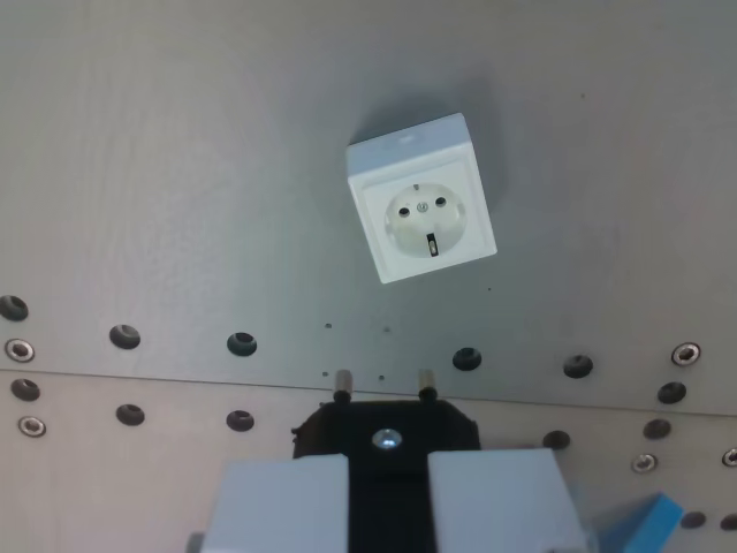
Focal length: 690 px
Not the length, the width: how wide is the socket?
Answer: Approx. 59 mm.
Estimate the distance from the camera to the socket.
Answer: Approx. 324 mm.
